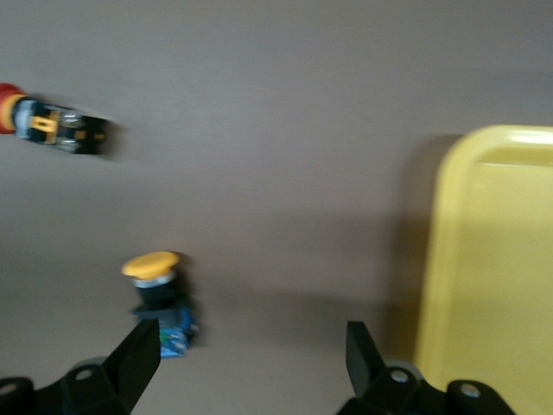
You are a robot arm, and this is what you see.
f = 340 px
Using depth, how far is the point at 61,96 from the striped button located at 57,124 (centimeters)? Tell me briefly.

Roughly 4.9 centimeters in a straight line.

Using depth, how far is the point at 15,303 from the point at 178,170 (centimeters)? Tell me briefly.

Roughly 19.9 centimeters in a straight line.

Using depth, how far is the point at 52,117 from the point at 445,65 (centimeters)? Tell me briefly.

Roughly 28.2 centimeters in a straight line.

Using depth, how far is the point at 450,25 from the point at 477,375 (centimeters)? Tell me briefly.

Roughly 26.3 centimeters in a straight line.

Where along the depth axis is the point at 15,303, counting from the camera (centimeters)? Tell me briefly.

About 30.0 centimeters.

